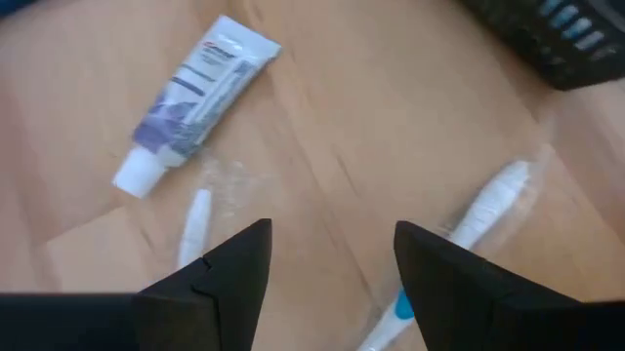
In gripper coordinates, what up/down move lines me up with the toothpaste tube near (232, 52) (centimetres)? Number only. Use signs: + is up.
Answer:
5.9
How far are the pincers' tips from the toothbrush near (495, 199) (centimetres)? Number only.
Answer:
8.2
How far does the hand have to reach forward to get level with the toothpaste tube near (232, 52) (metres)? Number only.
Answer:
0.072
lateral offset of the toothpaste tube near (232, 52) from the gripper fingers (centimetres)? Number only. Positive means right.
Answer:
-4.8
